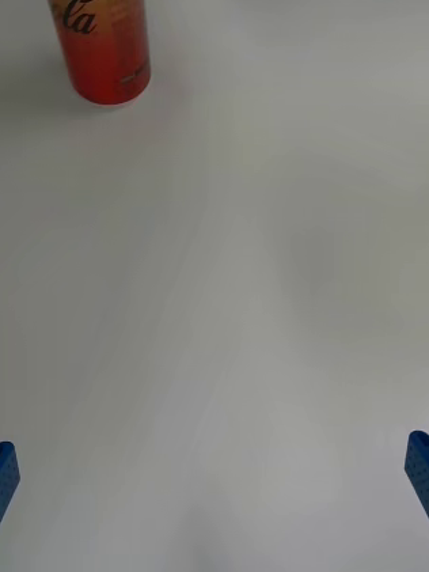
Depth estimate for pixel column 151, row 87, please. Use cm. Answer in JSON.
=> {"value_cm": 43.5}
Find the distance between pixel column 120, row 366 and the camera. Use cm. Answer in JSON.
=> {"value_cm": 34.6}
Depth check: which is nearer the camera, pixel column 390, row 26 or pixel column 394, row 286? Answer in JSON.
=> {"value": "pixel column 394, row 286"}
What's the distance from my viewpoint to pixel column 361, row 201 (cm)? Answer in JSON.
=> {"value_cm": 40.7}
Let me know the depth of pixel column 355, row 218. Use cm. Answer in JSON.
=> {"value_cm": 40.1}
